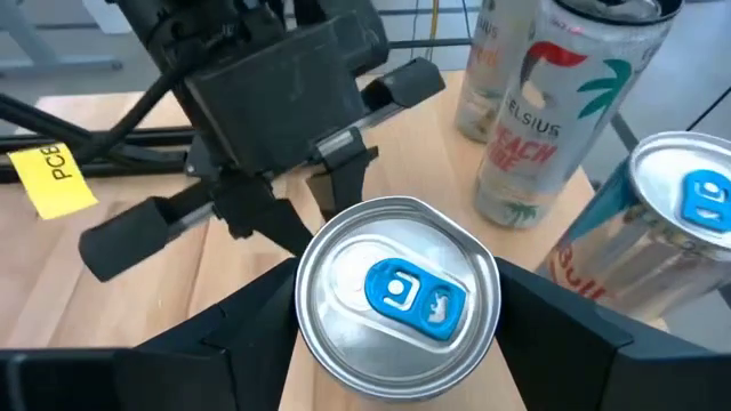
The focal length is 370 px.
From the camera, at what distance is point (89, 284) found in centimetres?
41.6

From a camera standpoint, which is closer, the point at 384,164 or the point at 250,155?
the point at 250,155

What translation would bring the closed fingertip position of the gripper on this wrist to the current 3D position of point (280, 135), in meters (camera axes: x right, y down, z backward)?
(-0.036, -0.042, -0.008)

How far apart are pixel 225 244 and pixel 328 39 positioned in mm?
371

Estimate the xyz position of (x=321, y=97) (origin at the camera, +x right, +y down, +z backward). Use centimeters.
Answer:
(-1.3, -3.6, -12.0)

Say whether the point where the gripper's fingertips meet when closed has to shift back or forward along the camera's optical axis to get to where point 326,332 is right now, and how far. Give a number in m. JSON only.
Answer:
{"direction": "back", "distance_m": 0.022}

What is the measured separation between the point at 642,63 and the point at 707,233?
0.083 meters

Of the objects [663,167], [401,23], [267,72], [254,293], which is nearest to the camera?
[254,293]

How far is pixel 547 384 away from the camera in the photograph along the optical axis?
0.248 feet

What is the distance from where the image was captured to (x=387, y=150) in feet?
1.065

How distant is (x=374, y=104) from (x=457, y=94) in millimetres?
199

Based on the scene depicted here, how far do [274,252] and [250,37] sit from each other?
0.313 metres

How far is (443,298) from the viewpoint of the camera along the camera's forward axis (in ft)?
0.291

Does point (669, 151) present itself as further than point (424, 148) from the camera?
No

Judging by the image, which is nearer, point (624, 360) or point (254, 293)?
point (624, 360)

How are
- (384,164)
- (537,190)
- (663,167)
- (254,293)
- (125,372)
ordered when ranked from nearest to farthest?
(125,372)
(254,293)
(663,167)
(537,190)
(384,164)

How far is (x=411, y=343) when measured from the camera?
8.6 cm

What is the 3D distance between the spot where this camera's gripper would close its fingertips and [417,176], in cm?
20.5

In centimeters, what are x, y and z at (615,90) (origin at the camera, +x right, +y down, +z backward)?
(11.7, -5.4, -16.9)

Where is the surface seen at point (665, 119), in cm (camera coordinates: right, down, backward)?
(141.2, -41.1, -170.0)

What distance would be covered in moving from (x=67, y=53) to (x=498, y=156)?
2.712m

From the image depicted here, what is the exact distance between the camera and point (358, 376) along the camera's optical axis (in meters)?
0.083

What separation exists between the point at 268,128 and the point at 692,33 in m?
2.952

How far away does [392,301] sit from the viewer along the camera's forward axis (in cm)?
8.8

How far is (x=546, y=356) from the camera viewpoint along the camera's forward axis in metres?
0.075

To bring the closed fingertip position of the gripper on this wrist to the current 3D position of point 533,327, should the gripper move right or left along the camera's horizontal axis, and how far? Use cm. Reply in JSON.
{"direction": "right", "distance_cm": 2.7}

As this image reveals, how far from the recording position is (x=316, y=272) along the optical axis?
92 mm
